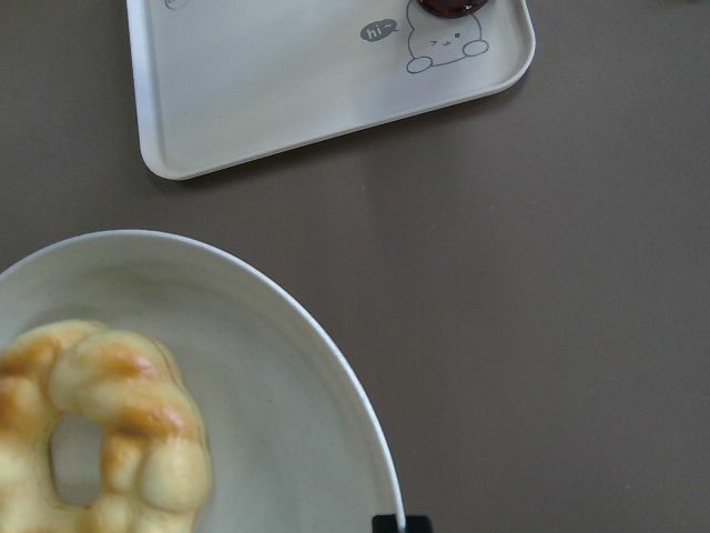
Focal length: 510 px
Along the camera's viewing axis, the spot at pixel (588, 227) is 33.2 cm out.
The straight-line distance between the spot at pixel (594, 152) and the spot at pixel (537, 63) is 7.5 cm.
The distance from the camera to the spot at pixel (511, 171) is 34.9 cm.
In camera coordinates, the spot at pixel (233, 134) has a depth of 40.3 cm.
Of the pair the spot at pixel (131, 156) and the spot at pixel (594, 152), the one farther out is the spot at pixel (131, 156).
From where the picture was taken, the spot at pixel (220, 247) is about 39.2 cm away.
